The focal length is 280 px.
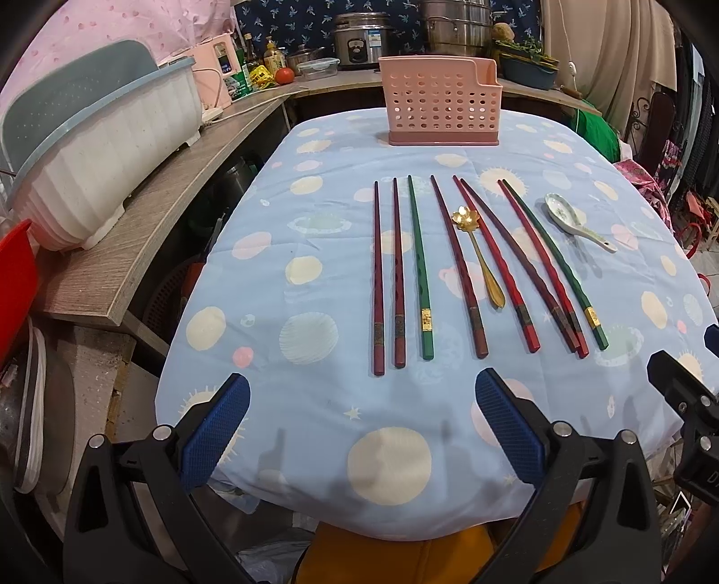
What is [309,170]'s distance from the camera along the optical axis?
37.5 cm

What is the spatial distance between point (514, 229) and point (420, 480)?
24.6 cm

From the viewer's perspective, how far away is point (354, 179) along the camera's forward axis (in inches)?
13.37

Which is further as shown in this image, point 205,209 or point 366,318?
point 205,209

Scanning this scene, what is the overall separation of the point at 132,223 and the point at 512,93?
3.521 ft

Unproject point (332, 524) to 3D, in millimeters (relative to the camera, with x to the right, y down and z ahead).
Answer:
(-19, 156, 135)

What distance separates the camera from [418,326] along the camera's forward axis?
203 mm

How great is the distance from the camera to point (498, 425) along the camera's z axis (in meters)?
0.086

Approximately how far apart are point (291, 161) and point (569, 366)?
0.455 m

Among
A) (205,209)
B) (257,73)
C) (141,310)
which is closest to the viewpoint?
(141,310)

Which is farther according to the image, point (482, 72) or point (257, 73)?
point (257, 73)

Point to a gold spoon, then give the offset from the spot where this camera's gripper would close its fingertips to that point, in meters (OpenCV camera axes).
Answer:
[479, 256], offset (0.108, -0.066, 0.104)

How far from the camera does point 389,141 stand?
0.401 meters

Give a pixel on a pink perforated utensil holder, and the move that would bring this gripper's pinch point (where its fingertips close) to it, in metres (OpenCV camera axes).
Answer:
(443, 110), offset (0.124, -0.305, 0.206)

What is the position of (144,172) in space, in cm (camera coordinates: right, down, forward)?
(-34.4, -18.9, 30.7)

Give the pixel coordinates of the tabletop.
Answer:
[315, 404]

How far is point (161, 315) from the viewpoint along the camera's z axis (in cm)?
51.9

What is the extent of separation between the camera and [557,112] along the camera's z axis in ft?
2.221

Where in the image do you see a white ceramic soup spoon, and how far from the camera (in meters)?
(571, 220), 0.242 meters

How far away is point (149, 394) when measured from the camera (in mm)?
256
